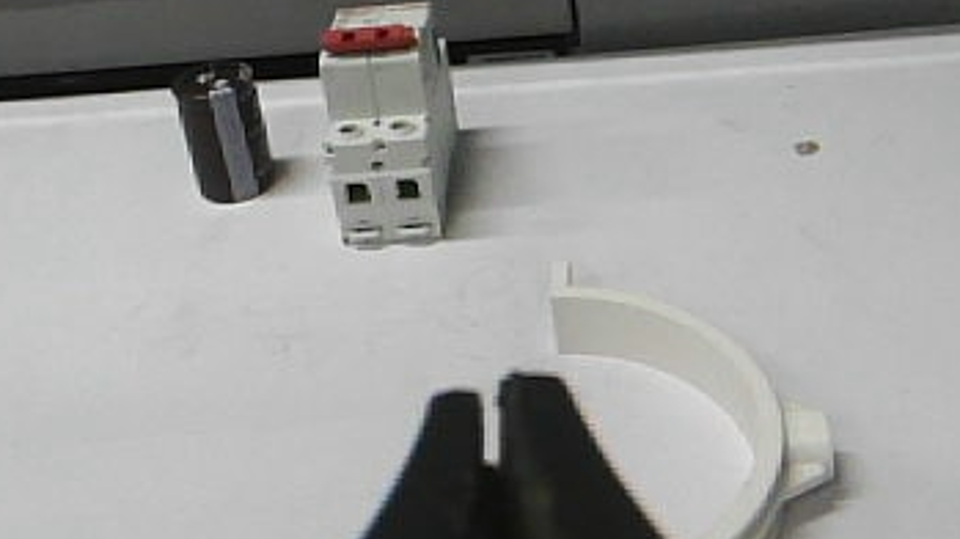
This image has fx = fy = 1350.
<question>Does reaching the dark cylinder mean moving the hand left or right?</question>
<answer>Left.</answer>
